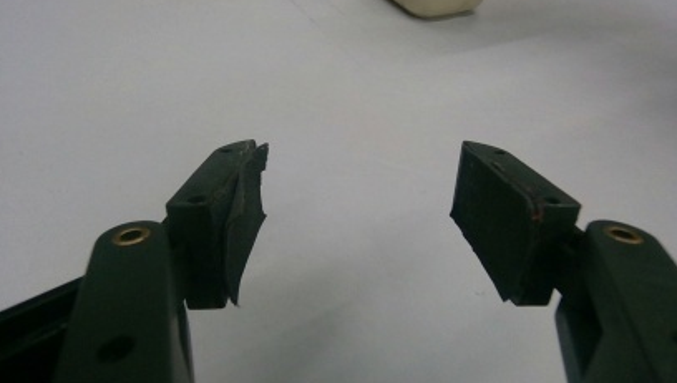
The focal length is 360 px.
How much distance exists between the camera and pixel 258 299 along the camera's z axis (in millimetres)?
135

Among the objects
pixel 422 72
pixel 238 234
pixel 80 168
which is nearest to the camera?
pixel 238 234

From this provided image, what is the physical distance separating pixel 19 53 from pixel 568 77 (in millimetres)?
368

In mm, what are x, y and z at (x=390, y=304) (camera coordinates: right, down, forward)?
(20, 44, 139)

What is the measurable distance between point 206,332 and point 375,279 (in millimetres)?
66

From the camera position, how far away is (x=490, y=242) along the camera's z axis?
0.305 feet

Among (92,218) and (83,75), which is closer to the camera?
(92,218)

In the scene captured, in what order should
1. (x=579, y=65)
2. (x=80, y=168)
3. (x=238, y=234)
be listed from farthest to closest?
(x=579, y=65) → (x=80, y=168) → (x=238, y=234)

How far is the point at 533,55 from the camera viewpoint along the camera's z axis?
0.935 ft

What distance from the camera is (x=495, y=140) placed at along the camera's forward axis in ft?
0.692

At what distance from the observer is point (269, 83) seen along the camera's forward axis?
0.222 meters

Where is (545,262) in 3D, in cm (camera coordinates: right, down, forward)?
(4.5, 1.6, 7.8)

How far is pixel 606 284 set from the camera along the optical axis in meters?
0.061

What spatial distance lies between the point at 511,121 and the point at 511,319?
133mm

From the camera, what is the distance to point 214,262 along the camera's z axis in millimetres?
78

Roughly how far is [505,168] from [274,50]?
201 mm

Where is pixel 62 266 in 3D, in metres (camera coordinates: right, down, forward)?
(-0.103, 0.028, 0.134)

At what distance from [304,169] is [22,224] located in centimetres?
11.8

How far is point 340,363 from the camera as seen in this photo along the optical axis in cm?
12.3

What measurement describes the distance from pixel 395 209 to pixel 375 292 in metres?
0.044

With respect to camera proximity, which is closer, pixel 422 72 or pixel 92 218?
pixel 92 218

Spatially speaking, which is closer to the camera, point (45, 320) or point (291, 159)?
point (45, 320)

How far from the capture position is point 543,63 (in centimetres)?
27.7
